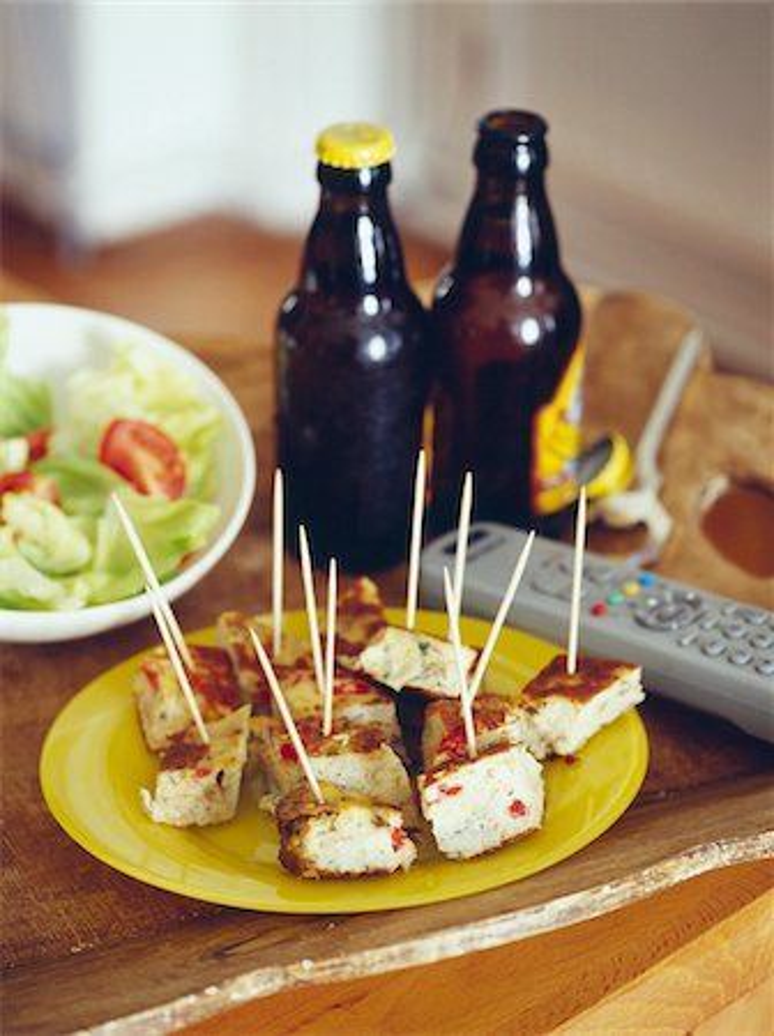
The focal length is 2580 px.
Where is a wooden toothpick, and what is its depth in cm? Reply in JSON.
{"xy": [577, 588], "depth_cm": 99.0}
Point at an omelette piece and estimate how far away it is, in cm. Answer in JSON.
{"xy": [342, 834], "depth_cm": 90.1}
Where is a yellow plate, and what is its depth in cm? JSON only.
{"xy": [247, 843], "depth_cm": 94.3}
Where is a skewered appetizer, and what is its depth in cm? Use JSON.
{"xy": [332, 760], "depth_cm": 93.4}
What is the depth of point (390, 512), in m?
1.115
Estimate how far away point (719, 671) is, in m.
1.007
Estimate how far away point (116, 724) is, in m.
0.995
